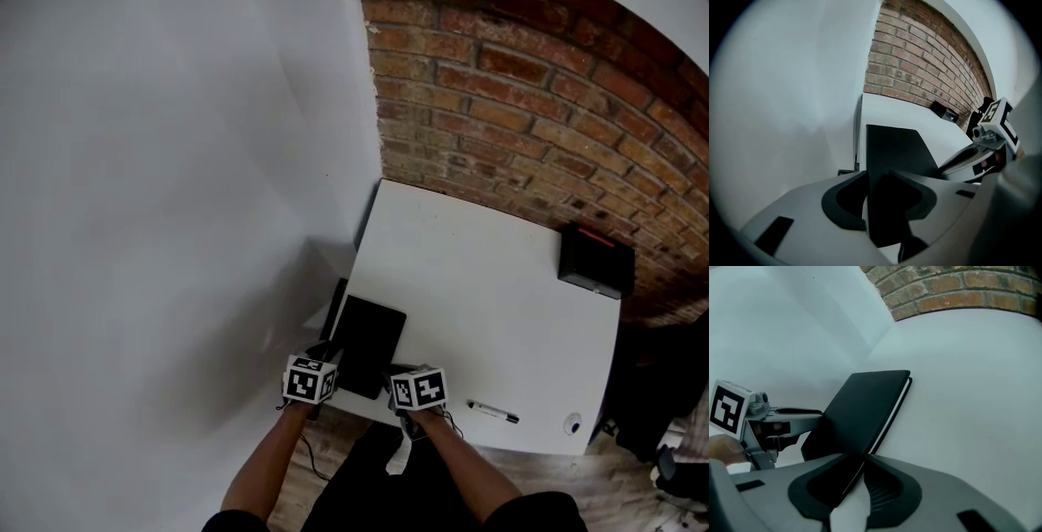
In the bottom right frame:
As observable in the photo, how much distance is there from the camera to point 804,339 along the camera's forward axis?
11.01 inches

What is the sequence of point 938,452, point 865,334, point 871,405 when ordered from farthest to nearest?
point 865,334
point 871,405
point 938,452

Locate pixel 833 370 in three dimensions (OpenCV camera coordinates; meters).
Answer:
(-0.174, -0.123, 0.386)

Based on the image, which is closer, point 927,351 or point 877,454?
point 877,454

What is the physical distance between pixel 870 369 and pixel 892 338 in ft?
0.454

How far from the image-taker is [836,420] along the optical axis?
156 millimetres

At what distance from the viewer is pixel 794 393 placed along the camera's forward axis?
0.282 meters

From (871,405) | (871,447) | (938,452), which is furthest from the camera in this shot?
(871,405)

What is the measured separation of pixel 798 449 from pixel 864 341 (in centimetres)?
48.7

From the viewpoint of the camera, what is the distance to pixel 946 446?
82 millimetres

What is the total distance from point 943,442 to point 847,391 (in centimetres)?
17.5

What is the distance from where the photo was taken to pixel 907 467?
0.069m

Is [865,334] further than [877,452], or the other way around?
[865,334]

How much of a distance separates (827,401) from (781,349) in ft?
0.875

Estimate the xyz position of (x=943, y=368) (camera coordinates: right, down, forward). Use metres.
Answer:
(0.103, -0.046, 0.137)

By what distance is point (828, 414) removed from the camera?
7.08 inches

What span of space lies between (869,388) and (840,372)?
0.997ft

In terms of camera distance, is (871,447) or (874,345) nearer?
(871,447)

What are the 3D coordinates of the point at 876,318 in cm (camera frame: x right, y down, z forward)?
(1.1, -29.7, 31.2)

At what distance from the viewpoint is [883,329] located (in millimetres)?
346

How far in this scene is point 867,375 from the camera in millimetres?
188

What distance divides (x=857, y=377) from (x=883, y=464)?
16.8cm

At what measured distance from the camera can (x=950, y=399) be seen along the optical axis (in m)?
0.108
